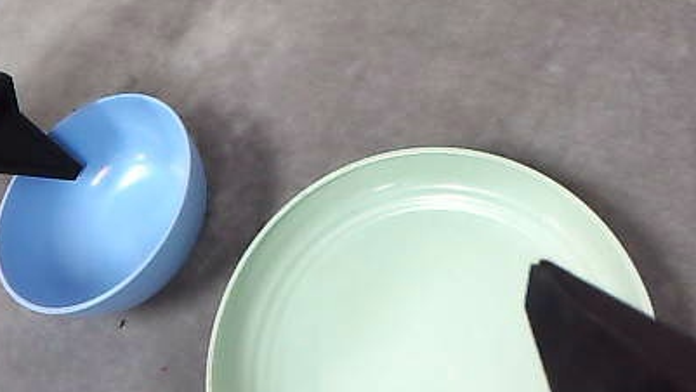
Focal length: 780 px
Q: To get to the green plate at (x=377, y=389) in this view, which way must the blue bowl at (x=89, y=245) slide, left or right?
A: right
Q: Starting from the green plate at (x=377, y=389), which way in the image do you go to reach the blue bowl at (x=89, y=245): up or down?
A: up
